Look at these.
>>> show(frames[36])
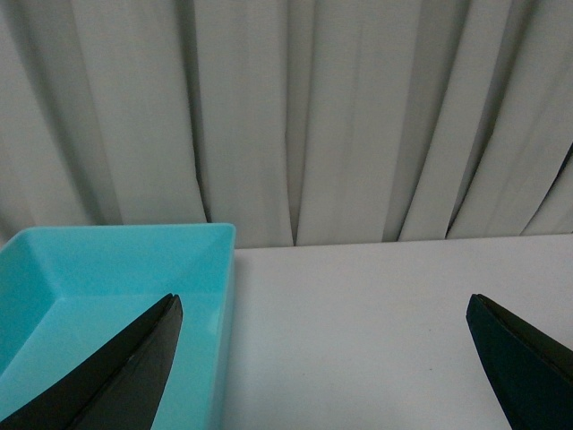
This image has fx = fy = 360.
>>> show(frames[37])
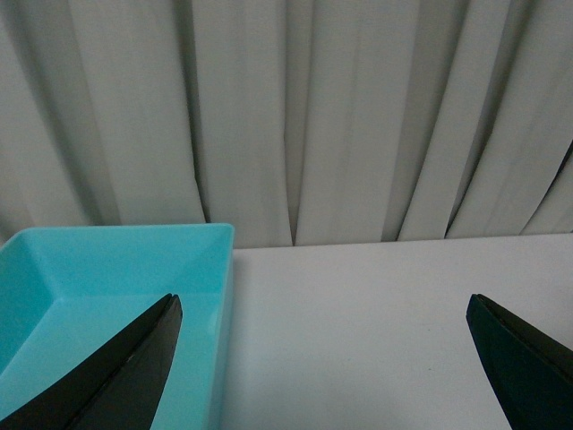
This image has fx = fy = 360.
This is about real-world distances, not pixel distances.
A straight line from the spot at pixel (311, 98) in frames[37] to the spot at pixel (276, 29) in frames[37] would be 86 mm long.
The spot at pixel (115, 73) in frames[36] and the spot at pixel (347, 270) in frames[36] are 377 mm apart.
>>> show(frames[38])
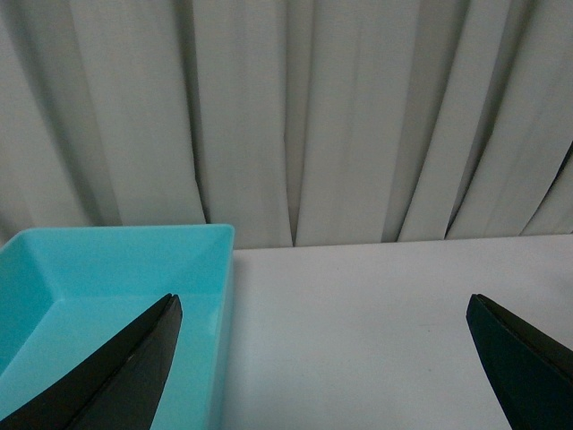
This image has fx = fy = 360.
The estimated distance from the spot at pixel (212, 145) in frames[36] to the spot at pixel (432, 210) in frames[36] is 332 mm.
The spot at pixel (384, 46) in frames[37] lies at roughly 387 mm from the camera.
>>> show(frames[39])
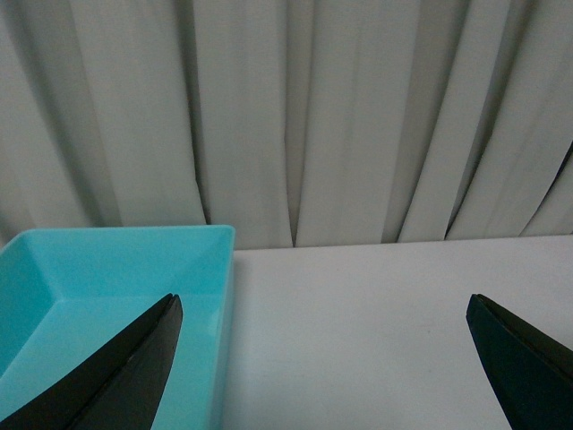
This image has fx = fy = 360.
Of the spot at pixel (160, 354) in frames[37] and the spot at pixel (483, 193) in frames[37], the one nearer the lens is the spot at pixel (160, 354) in frames[37].
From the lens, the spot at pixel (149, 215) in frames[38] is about 494 mm away.
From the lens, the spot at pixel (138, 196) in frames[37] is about 476 mm away.
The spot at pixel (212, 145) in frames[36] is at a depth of 438 mm.
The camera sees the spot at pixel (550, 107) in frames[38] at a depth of 447 mm.
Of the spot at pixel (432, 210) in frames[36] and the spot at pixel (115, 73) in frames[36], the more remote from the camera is the spot at pixel (432, 210) in frames[36].
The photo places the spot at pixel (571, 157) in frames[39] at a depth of 499 mm.
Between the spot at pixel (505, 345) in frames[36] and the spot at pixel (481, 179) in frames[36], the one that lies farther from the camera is the spot at pixel (481, 179) in frames[36].
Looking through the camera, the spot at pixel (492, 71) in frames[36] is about 419 mm away.
